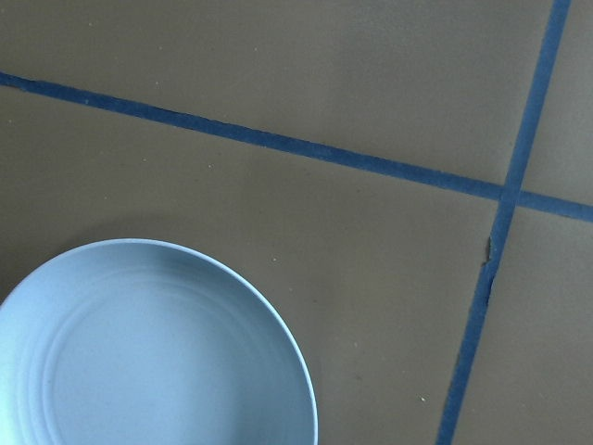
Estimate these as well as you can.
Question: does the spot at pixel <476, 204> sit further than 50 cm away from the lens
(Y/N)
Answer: N

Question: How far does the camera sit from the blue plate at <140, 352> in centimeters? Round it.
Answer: 29 cm

